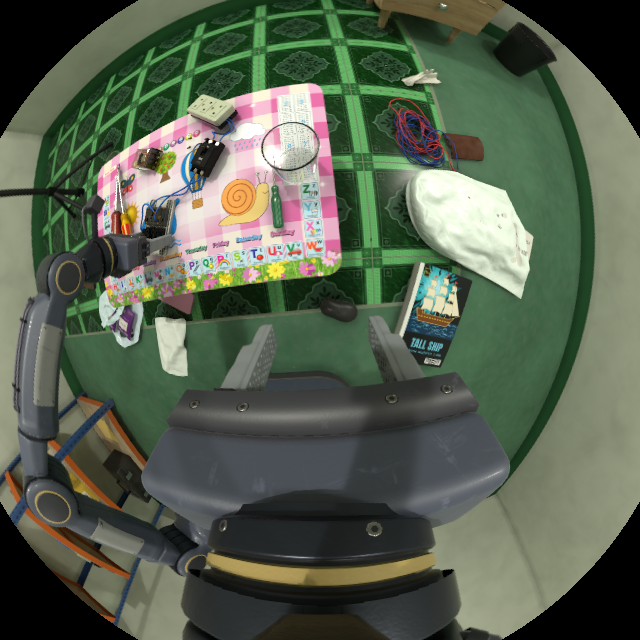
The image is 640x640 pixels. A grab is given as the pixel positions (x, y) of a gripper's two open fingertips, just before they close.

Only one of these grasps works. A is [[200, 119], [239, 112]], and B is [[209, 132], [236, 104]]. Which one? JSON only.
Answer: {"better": "B", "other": "finger_hits_object"}

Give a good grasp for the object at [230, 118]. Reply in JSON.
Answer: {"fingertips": [[201, 127], [230, 102]]}

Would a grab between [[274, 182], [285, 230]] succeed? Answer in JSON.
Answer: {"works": false, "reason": "blocked"}

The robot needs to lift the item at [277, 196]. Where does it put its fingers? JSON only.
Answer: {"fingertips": [[266, 201], [289, 214]]}

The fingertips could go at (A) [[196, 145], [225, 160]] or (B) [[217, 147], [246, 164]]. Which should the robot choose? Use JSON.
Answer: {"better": "A", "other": "finger_hits_object"}

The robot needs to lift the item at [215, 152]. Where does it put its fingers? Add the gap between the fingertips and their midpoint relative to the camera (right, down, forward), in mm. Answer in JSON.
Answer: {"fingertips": [[194, 150], [221, 164]], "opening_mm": 74, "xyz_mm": [-199, -289, 282]}

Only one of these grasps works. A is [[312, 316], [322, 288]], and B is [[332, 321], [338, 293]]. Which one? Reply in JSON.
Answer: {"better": "B", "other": "misses"}

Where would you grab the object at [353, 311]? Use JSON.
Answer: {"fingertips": [[335, 320], [341, 296]]}

